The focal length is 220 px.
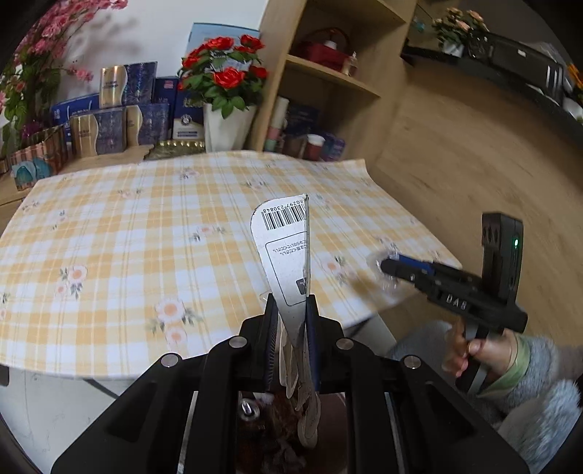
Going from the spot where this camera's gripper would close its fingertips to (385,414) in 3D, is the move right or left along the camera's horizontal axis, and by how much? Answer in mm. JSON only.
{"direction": "right", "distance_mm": 28}

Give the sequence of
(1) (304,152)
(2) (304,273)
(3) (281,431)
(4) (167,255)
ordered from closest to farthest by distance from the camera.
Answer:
(2) (304,273), (4) (167,255), (3) (281,431), (1) (304,152)

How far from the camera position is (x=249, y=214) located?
441mm

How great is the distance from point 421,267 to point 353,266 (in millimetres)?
178

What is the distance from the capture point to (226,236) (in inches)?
14.75

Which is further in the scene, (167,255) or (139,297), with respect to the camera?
(167,255)

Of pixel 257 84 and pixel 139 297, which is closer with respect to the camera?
pixel 139 297

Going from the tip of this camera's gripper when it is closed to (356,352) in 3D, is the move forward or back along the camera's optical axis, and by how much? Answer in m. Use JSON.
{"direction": "back", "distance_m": 0.055}

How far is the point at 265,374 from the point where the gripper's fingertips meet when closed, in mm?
60

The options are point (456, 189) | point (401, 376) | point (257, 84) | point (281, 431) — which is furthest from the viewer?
point (456, 189)

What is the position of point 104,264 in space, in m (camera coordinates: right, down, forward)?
(-0.281, 0.033, 0.252)

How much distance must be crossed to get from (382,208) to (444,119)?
0.437 metres

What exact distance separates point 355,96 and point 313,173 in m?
0.459

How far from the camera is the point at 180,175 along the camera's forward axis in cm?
49.5

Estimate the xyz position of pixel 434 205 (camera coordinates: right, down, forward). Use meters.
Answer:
(0.523, -0.135, 0.683)

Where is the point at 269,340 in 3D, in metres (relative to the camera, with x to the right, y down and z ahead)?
(-0.009, 0.042, 0.089)

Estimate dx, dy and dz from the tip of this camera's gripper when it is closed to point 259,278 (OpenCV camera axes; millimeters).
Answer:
(-44, 19, 196)

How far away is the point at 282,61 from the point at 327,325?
684 mm

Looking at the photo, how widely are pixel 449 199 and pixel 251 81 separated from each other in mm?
741

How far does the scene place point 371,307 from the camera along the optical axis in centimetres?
33.8

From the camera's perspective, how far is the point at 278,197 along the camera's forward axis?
52.5cm

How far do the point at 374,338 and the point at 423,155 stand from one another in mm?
774

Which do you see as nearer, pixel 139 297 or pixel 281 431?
pixel 139 297

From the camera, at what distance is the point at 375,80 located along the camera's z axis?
2.212ft

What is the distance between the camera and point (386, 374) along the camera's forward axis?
68mm

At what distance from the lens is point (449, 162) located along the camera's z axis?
0.599 m

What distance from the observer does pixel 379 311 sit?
336 millimetres
